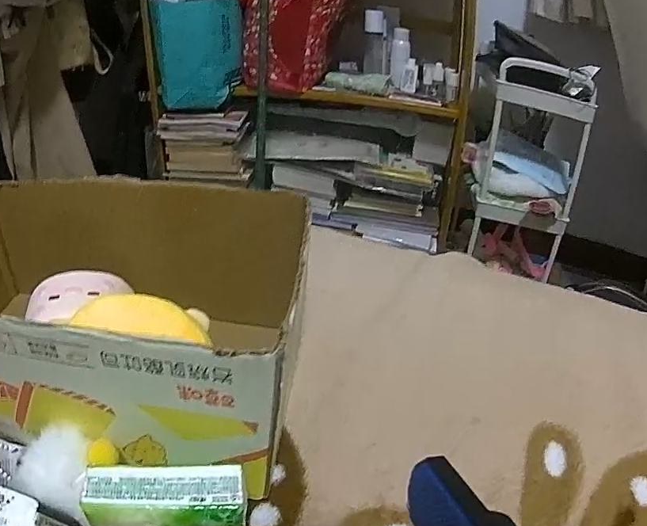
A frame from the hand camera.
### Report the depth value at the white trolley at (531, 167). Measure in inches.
36.0 inches.

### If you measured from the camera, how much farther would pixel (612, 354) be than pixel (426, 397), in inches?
2.4 inches.

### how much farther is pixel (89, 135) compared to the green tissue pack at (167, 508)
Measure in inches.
33.7 inches.

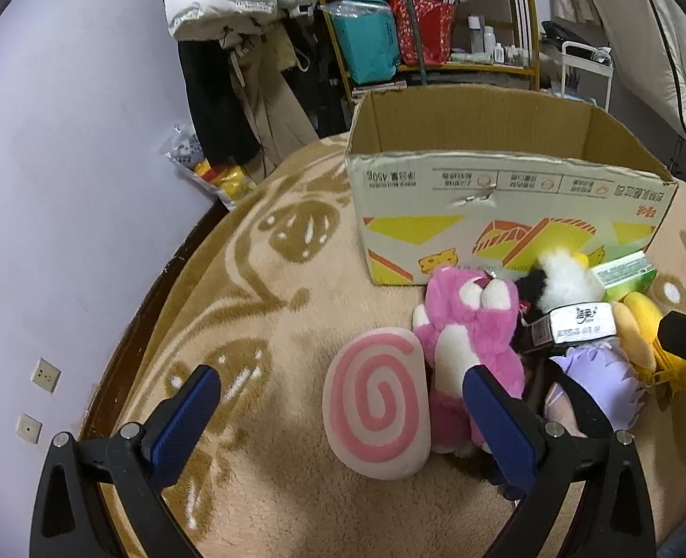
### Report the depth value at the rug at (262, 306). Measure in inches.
10.4 inches.

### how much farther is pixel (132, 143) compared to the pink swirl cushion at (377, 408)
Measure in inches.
22.8 inches.

